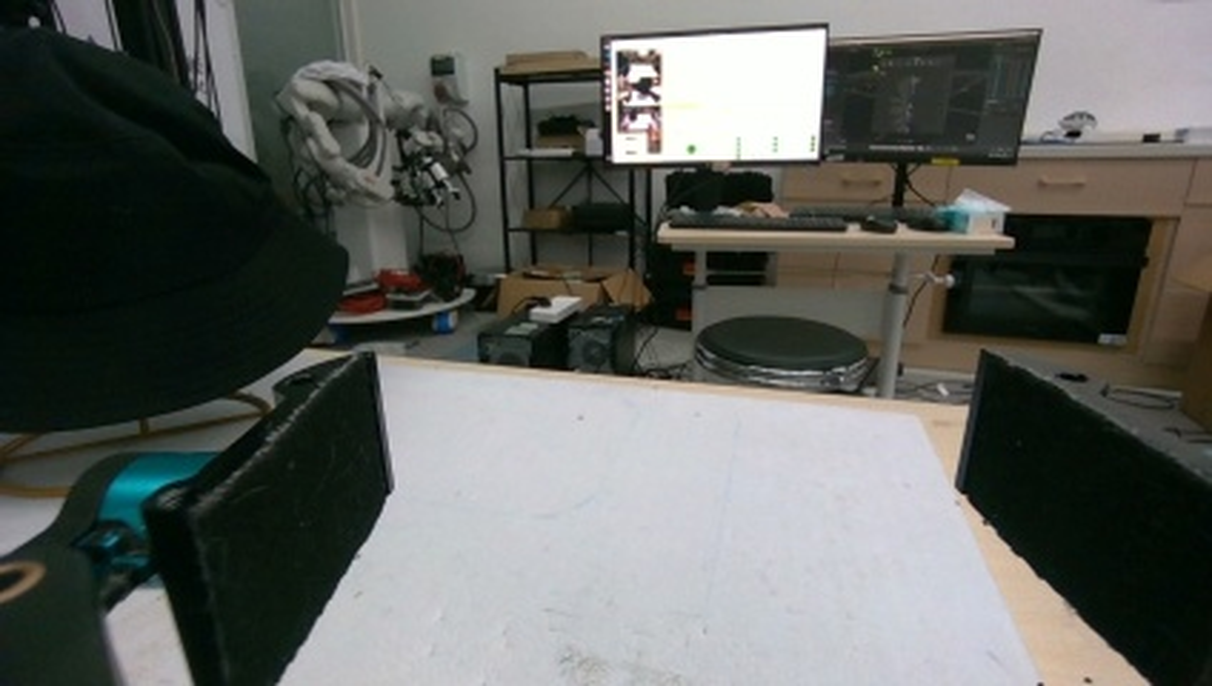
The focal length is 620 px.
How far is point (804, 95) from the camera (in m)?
1.670
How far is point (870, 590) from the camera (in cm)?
26.9
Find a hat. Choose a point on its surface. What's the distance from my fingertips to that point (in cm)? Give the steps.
Where the fingertips would meet: at (655, 377), depth ≈ 11.2 cm
Hat: at (135, 244), depth ≈ 34.2 cm
Forward = object depth - fingertip depth = 34.2 - 11.2 = 23.0 cm
Right of the fingertips ≈ -27.0 cm
Down from the fingertips ≈ -6.0 cm
Straight-line distance = sqrt(forward^2 + right^2 + down^2) = sqrt(23.0^2 + (-27.0)^2 + (-6.0)^2) = 36.0 cm
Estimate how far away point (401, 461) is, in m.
0.391
